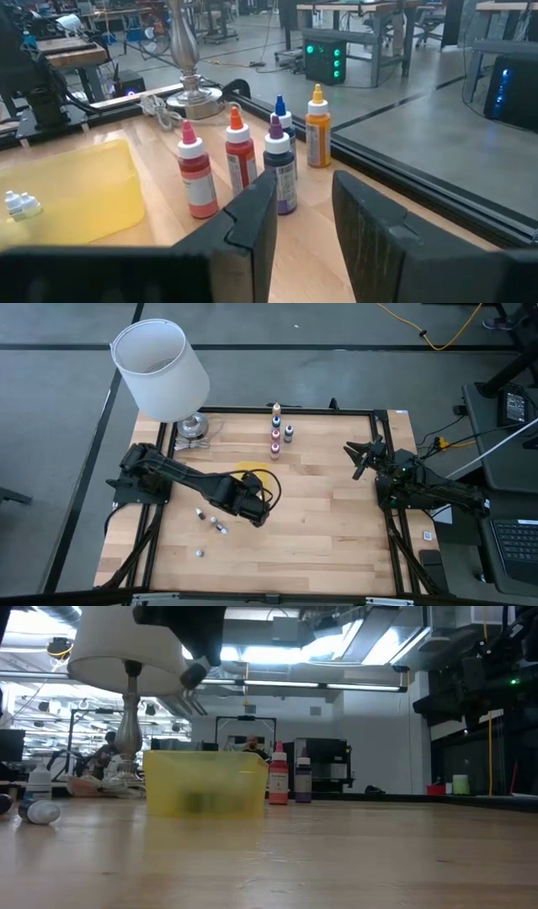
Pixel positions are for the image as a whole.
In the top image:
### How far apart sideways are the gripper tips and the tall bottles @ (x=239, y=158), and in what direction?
Something like 4.8 cm left.

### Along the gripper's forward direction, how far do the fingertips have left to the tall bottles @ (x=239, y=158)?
Approximately 24.3 cm.

